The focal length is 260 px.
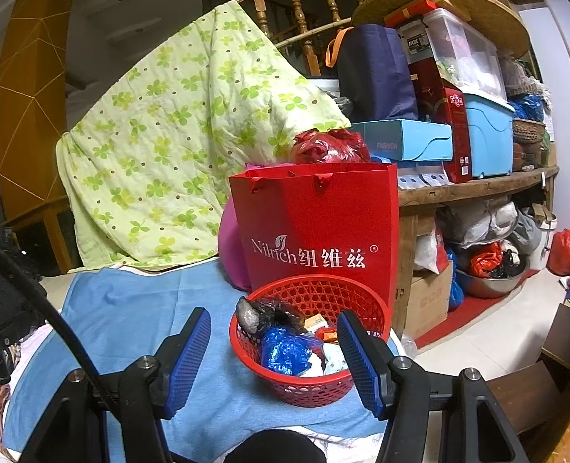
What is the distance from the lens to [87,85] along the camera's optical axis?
2.59m

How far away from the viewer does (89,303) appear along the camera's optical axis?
2.306ft

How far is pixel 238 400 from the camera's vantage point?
1.141 feet

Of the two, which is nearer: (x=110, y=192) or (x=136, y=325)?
(x=136, y=325)

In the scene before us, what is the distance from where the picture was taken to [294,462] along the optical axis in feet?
0.75

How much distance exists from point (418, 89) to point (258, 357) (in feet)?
2.91

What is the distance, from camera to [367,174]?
0.37 m

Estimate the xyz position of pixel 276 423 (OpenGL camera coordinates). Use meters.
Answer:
(-0.009, -0.281, -0.296)

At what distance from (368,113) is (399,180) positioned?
25.5 cm

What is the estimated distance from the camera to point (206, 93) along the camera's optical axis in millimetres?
1115

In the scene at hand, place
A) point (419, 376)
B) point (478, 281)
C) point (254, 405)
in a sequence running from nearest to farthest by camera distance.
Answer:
point (419, 376), point (254, 405), point (478, 281)

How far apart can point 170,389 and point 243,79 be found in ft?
3.61

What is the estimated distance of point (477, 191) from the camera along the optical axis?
68.4 centimetres

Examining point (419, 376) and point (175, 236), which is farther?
point (175, 236)

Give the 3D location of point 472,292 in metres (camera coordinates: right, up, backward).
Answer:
(0.942, -0.287, -0.995)

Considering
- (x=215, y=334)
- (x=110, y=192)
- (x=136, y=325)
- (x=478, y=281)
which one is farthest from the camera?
(x=110, y=192)

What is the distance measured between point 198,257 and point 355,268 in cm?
80.3

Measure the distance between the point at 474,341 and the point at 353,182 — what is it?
99.4 centimetres

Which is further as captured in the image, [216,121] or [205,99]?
[205,99]

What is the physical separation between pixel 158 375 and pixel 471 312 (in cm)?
130.9

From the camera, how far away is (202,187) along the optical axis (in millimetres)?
1185

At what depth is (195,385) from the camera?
38.3cm

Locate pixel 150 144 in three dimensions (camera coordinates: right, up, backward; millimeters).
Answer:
(-666, 447, -1098)
